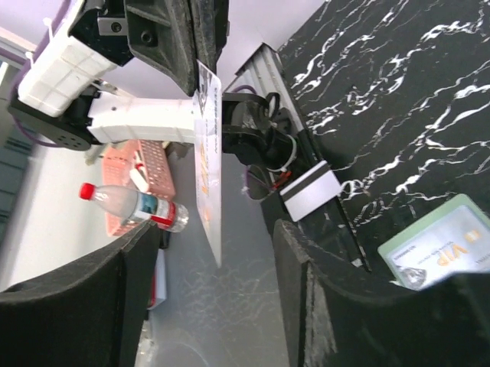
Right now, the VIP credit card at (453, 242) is 11.0 in from the gripper tips.
